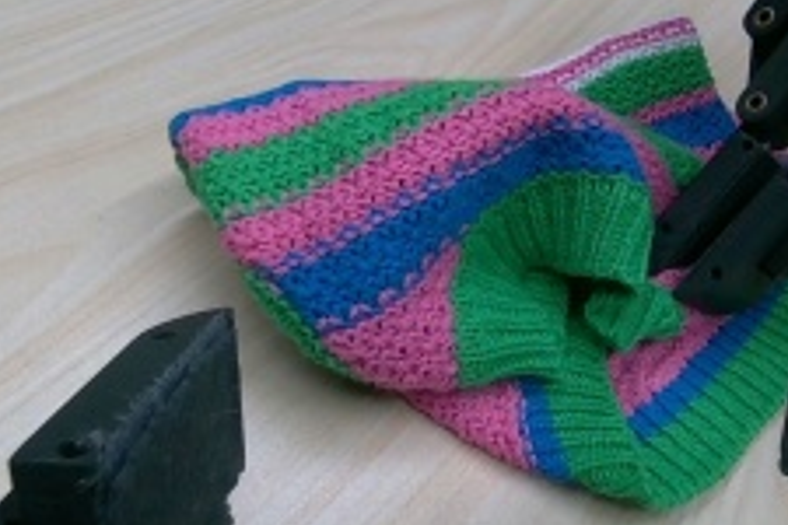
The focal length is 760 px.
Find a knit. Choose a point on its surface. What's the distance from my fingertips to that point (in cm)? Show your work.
Where the fingertips would meet: pixel (513, 358), depth ≈ 11.4 cm
Knit: pixel (443, 218), depth ≈ 16.2 cm
Forward = object depth - fingertip depth = 16.2 - 11.4 = 4.8 cm
Right of the fingertips ≈ -1.1 cm
Down from the fingertips ≈ -2.7 cm
Total distance = √(forward² + right² + down²) = √(4.8² + (-1.1)² + (-2.7)²) = 5.6 cm
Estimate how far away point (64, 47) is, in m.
0.229
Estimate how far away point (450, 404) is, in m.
0.167
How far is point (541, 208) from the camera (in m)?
0.165
